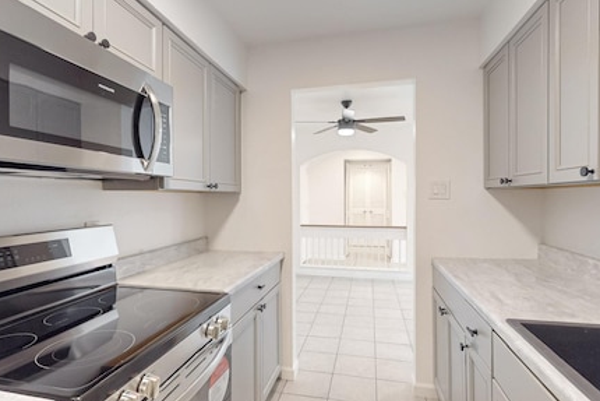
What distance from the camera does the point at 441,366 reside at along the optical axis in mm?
1946

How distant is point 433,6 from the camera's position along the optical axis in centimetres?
193

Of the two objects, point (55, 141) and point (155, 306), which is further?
point (155, 306)

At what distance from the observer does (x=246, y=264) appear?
80.3 inches

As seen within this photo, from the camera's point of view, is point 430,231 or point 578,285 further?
point 430,231

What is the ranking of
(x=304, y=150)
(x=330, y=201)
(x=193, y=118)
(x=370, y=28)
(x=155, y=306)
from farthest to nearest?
(x=330, y=201), (x=304, y=150), (x=370, y=28), (x=193, y=118), (x=155, y=306)

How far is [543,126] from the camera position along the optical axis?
1383mm

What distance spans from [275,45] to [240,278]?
5.56 feet

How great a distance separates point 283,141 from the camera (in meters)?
2.42

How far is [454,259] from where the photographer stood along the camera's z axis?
2.09 m

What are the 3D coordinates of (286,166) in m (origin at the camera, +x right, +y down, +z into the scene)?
(-0.08, -0.25, 2.42)

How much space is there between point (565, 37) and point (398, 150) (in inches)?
178

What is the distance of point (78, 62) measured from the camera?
3.49 ft

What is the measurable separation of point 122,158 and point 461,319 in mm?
1560

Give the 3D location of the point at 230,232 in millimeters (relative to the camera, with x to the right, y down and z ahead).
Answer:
(-500, 236, 2542)

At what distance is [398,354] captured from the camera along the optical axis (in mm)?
2728

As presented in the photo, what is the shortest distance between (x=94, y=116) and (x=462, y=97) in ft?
6.67

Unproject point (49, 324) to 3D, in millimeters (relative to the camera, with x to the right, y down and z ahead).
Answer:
(-810, 404, 1159)

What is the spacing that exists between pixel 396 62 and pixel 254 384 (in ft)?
7.11

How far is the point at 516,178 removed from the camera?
163cm

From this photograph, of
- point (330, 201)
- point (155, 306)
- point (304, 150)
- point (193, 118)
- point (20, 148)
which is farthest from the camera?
point (330, 201)

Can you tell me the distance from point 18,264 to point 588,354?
1.87 metres

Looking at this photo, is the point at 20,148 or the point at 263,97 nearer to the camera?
the point at 20,148
